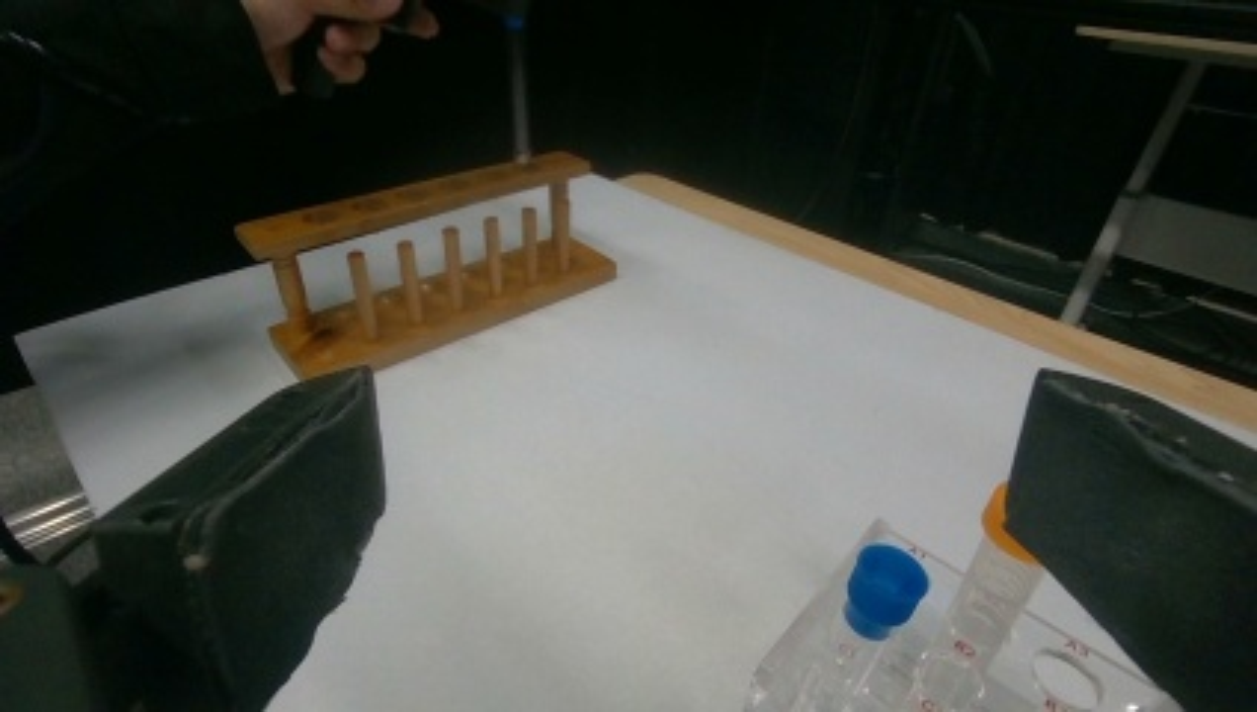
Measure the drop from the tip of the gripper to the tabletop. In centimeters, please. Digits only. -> 17.1
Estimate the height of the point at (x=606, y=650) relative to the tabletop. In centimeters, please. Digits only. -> 0.0
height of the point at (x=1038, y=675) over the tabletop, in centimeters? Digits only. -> 7.1
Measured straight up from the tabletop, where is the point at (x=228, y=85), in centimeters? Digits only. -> 15.4
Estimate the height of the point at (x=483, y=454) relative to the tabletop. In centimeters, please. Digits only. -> 0.0
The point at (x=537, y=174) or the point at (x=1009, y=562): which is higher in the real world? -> point at (x=1009, y=562)
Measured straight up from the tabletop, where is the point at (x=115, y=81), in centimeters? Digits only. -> 16.0
